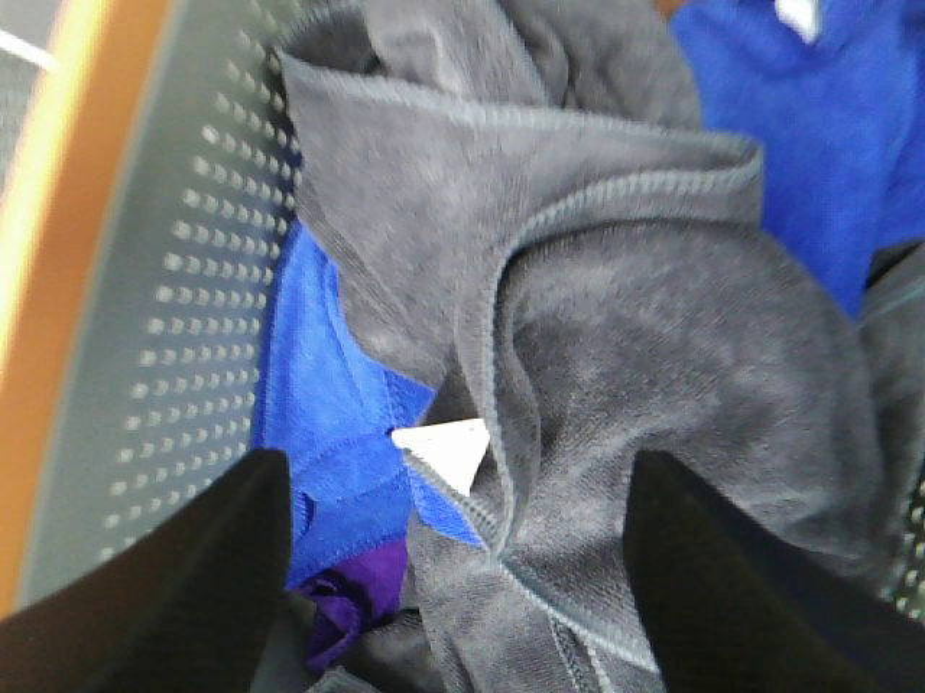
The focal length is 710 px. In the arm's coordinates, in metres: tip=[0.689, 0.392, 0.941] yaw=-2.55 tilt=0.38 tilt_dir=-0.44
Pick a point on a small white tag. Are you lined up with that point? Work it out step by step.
Small white tag: pixel (450, 452)
Where the gripper would land: (495, 444)
Error right in the picture: about -0.016 m
Error up in the picture: about -0.010 m
Picture right, in the arm's axes = (cos(yaw), sin(yaw)) = (cos(-2.55), sin(-2.55)) = (-0.830, -0.558)
Picture up, in the arm's axes = (-sin(yaw), cos(yaw)) = (0.558, -0.830)
Move = error right * picture right + error up * picture up = -0.016 * (-0.830, -0.558) + (-0.010) * (0.558, -0.830) = (0.008, 0.017) m
Target = tip + move = (0.689, 0.392) + (0.008, 0.017) = (0.697, 0.409) m
Length of the move = sqrt(0.008^2 + 0.017^2) = 0.019 m
Lined up (within 0.02 m)? 0.019 < 0.02, so yes
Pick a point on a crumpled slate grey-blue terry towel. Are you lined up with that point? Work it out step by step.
Crumpled slate grey-blue terry towel: pixel (651, 363)
Where the gripper would land: (495, 444)
Error right in the picture: about 0.039 m
Error up in the picture: about 0.016 m
Picture right, in the arm's axes = (cos(yaw), sin(yaw)) = (cos(-2.55), sin(-2.55)) = (-0.830, -0.558)
Picture up, in the arm's axes = (-sin(yaw), cos(yaw)) = (0.558, -0.830)
Move = error right * picture right + error up * picture up = 0.039 * (-0.830, -0.558) + 0.016 * (0.558, -0.830) = (-0.023, -0.035) m
Target = tip + move = (0.689, 0.392) + (-0.023, -0.035) = (0.666, 0.357) m
Length of the move = sqrt((-0.023)^2 + (-0.035)^2) = 0.042 m
Lined up (within 0.02 m)? 0.042 >= 0.02, so no
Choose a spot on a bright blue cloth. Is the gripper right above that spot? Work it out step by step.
Bright blue cloth: pixel (325, 419)
Where the gripper would land: (495, 444)
Error right in the picture: about -0.087 m
Error up in the picture: about -0.020 m (measured in the arm's xy plane; from this camera angle, the point appears above the landing spot)
Picture right, in the arm's axes = (cos(yaw), sin(yaw)) = (cos(-2.55), sin(-2.55)) = (-0.830, -0.558)
Picture up, in the arm's axes = (-sin(yaw), cos(yaw)) = (0.558, -0.830)
Move = error right * picture right + error up * picture up = -0.087 * (-0.830, -0.558) + (-0.020) * (0.558, -0.830) = (0.061, 0.065) m
Target = tip + move = (0.689, 0.392) + (0.061, 0.065) = (0.750, 0.457) m
Length of the move = sqrt(0.061^2 + 0.065^2) = 0.089 m
Lined up (within 0.02 m)? 0.089 >= 0.02, so no
